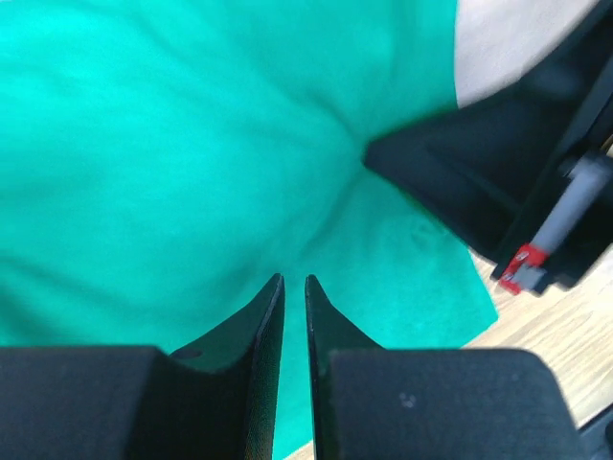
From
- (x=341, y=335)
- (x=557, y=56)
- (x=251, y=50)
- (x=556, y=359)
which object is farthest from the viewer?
(x=556, y=359)

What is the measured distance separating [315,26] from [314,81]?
18 mm

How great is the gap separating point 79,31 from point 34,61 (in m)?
0.016

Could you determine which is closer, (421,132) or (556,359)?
(421,132)

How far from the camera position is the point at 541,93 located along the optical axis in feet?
0.377

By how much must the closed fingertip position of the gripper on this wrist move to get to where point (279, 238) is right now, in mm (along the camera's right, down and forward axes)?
(-6, -17, 3)

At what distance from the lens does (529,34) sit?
8.00 inches

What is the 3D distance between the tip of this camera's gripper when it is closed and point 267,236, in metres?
0.021

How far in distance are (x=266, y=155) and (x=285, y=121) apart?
0.015 meters

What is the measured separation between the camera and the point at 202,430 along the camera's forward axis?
0.052 meters

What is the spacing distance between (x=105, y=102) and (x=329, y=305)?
9.4cm

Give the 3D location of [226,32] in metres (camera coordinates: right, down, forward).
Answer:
(-0.028, -0.068, 0.125)

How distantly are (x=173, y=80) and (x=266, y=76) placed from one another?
3.2cm

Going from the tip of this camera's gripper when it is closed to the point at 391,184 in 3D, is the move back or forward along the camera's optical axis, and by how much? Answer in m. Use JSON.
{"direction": "forward", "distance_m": 0.020}

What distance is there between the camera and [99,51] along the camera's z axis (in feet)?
0.376

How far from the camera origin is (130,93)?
11.9 centimetres

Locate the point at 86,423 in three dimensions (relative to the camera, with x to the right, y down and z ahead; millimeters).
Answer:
(-18, 15, 30)

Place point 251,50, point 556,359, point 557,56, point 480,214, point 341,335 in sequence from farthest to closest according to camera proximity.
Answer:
point 556,359
point 480,214
point 251,50
point 557,56
point 341,335

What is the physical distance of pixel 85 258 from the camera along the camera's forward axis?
0.420 feet

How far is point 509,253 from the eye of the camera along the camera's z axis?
12.8 cm

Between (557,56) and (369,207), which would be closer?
(557,56)

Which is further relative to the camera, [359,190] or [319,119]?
[359,190]

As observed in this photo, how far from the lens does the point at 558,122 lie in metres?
0.119

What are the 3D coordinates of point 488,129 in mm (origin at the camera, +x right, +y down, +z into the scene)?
(67, -39, 138)

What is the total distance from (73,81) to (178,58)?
3.3 cm

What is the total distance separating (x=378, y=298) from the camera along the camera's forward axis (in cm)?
17.6

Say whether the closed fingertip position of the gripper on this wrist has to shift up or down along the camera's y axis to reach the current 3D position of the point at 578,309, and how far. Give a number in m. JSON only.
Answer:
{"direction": "down", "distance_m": 0.038}
